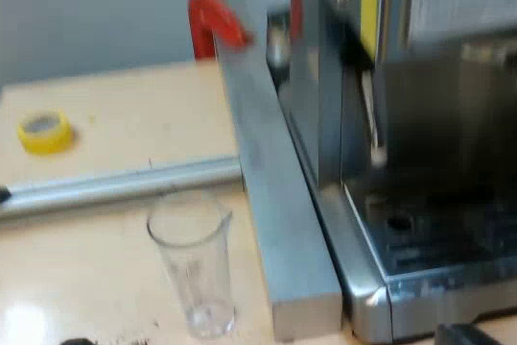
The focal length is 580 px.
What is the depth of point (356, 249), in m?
0.431
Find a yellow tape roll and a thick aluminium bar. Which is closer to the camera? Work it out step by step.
Yellow tape roll: pixel (46, 134), depth ≈ 63.0 cm
Thick aluminium bar: pixel (31, 201), depth ≈ 54.7 cm
Compare the depths: 54.7 < 63.0
Closer: thick aluminium bar
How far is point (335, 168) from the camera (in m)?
0.475
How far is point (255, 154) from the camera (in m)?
0.532
